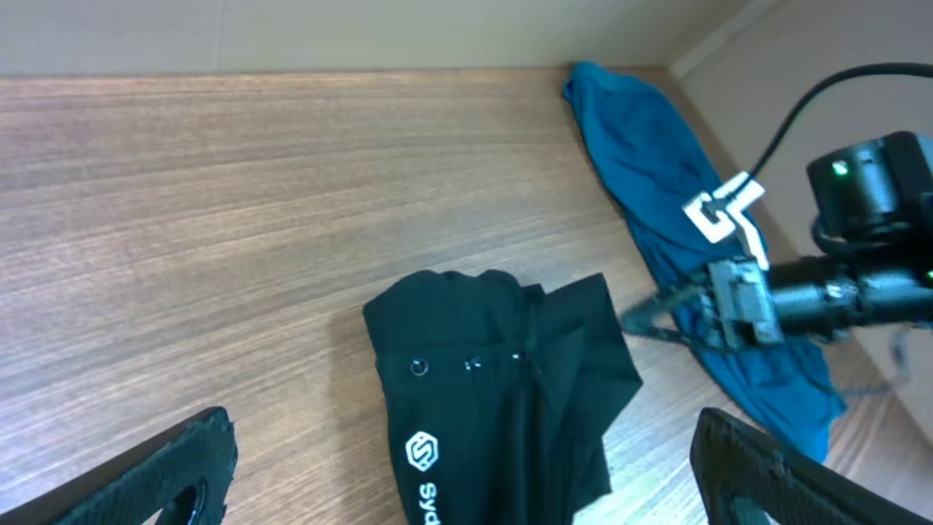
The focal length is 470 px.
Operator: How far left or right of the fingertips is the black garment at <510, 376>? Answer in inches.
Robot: right: 1.3 inches
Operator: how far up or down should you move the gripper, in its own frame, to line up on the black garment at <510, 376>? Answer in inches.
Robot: down: 6.6 inches
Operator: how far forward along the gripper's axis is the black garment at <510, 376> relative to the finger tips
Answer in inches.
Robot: 8.7 inches
